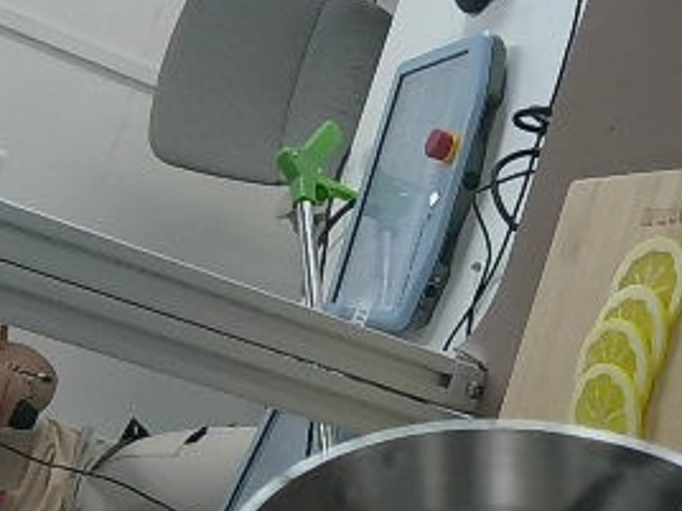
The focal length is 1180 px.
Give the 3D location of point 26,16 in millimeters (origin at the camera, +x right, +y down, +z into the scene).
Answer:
(-666, -509, 2548)

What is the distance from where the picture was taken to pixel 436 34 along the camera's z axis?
1.329 meters

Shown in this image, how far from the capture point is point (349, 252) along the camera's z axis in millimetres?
1256

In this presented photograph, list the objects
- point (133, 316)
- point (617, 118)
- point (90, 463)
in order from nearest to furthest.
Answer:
point (133, 316) → point (617, 118) → point (90, 463)

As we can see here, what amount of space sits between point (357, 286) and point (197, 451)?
48.5cm

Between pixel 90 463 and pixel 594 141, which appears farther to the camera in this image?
pixel 90 463

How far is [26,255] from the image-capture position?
63.0 cm

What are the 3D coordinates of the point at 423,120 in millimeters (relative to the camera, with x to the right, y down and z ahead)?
(83, -135, 1183)

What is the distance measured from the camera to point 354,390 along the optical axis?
27.16 inches

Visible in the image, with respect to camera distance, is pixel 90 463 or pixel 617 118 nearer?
pixel 617 118

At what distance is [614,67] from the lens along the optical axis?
71.4 centimetres

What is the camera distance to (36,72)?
2.563 metres

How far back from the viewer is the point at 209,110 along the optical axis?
2.226 metres

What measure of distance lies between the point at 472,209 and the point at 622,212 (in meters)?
0.449

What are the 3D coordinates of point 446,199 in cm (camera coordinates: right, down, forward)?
(9.6, -5.1, 107.0)

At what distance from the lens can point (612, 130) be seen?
0.692 m

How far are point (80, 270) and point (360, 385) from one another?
173mm

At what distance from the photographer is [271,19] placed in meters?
2.312

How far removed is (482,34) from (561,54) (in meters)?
0.112

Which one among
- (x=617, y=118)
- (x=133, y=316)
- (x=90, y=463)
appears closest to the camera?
(x=133, y=316)

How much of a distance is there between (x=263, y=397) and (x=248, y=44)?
1694mm

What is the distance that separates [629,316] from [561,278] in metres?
0.093
